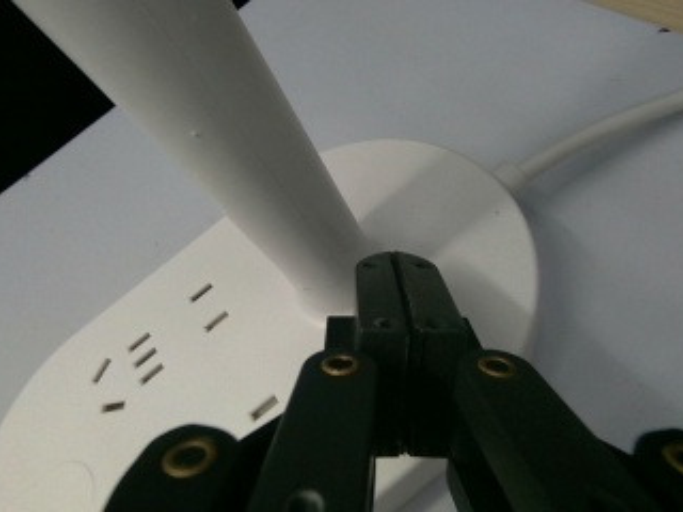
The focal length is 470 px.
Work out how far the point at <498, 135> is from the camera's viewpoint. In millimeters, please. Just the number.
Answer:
175
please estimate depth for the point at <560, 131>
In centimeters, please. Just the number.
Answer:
16.7
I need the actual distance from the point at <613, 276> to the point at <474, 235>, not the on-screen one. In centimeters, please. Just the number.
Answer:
4.7
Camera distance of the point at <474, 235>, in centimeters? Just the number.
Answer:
12.4
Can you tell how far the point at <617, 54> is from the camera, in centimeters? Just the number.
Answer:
17.4
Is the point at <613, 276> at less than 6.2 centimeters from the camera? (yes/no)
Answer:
No.
